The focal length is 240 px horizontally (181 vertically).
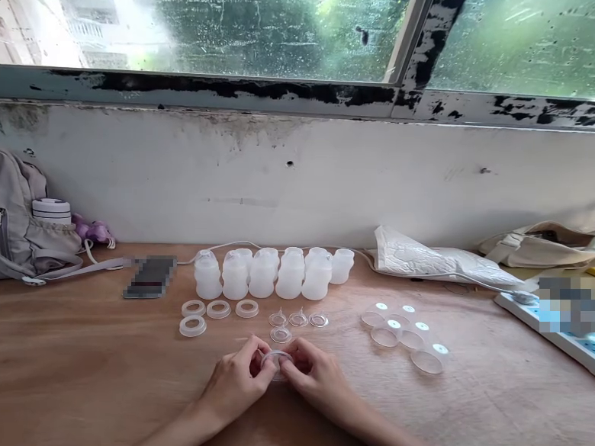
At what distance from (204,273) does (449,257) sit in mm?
539

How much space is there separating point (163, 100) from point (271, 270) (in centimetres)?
51.3

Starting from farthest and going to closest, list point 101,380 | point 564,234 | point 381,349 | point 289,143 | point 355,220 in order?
point 564,234 > point 355,220 > point 289,143 > point 381,349 > point 101,380

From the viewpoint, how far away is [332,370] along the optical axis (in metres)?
0.273

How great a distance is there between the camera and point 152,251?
59.3cm

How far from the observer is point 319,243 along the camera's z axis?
2.373ft

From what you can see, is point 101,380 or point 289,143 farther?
point 289,143

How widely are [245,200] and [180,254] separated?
0.829 feet

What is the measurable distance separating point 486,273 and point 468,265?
0.039 metres

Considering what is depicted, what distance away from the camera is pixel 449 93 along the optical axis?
643mm

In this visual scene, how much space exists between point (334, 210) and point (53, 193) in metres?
0.723

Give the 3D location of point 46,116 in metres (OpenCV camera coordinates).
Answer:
(-0.498, -0.280, 0.446)

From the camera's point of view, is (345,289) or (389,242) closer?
(345,289)

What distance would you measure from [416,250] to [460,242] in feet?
0.894

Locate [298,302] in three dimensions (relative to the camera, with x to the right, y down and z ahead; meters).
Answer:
(0.001, 0.213, 0.473)

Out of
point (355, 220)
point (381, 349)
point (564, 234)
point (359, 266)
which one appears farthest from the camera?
point (564, 234)

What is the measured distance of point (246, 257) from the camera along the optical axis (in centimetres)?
43.5

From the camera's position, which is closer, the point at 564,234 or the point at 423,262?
the point at 423,262

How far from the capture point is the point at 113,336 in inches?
13.17

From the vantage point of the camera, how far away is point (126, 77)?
1.533 feet

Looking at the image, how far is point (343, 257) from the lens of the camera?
0.517 meters

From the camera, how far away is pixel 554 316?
0.687m

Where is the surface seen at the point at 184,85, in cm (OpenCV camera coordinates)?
(-22.8, -35.9, 49.6)
